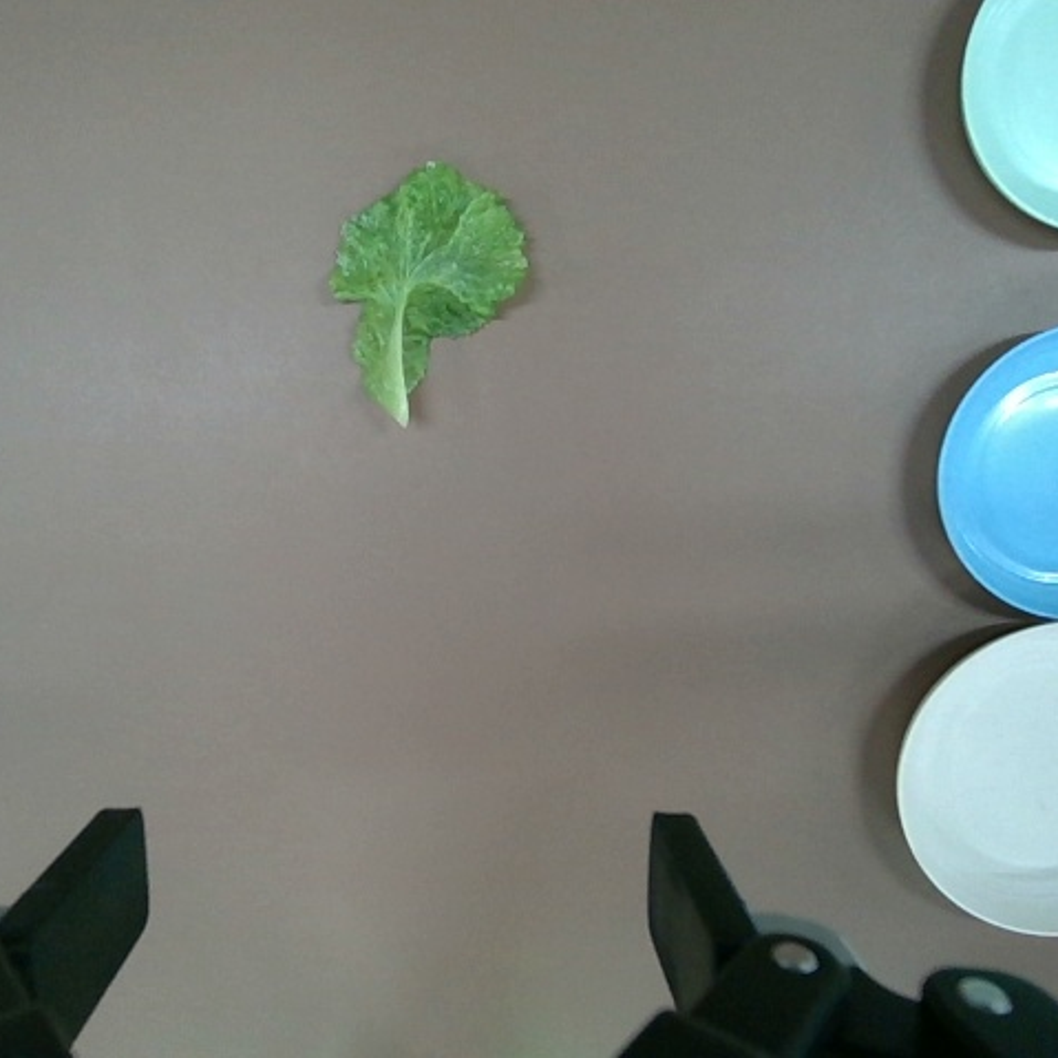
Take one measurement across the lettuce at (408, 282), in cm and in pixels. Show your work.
True size ≈ 13.5 cm
Endpoints: (354, 350), (484, 190)
Size in the image = √((484 - 354)² + (350 - 190)²) = 206 px
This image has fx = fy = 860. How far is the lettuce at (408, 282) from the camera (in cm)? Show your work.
Distance from the camera = focal length · true size / size in the image = 860 · 13.5 / 206 = 56.4 cm
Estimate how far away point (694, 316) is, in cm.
57.7
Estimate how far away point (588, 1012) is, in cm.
64.4
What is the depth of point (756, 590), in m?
0.599
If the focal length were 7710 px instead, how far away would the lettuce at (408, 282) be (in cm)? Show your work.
Distance from the camera = focal length · true size / size in the image = 7710 · 13.5 / 206 = 505.3 cm
